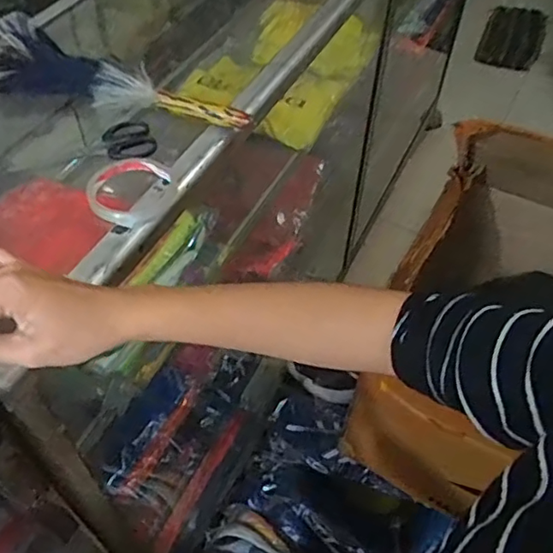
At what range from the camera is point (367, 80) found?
1288 millimetres

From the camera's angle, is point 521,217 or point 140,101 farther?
point 521,217

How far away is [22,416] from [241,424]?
86.9 cm

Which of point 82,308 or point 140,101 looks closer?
point 82,308

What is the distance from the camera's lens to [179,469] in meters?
1.229

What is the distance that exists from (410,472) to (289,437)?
17.43 inches

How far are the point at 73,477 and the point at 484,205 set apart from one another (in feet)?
2.762

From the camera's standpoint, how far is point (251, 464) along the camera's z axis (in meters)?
1.367

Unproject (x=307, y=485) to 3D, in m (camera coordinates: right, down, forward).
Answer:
(0.066, 0.440, 1.234)

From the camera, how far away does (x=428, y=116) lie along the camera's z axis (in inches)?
93.18

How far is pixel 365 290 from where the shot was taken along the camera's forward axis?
445 millimetres

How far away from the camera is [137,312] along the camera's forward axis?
400 millimetres

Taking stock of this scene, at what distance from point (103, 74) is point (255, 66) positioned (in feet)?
1.803

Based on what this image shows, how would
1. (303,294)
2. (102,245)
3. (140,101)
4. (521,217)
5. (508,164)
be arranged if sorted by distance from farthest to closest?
(521,217), (508,164), (140,101), (102,245), (303,294)

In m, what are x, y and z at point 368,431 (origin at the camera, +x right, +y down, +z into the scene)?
(0.138, 0.232, 0.882)

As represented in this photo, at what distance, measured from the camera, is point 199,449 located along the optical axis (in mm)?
1285

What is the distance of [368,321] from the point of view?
436mm

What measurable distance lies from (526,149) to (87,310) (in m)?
0.774

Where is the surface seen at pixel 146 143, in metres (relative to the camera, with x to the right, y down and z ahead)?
(-0.141, -0.145, 0.639)

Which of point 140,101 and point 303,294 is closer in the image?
point 303,294

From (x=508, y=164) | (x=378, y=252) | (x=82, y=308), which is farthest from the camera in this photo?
(x=378, y=252)

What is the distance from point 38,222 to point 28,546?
0.390m

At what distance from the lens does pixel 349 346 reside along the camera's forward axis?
44.2 cm
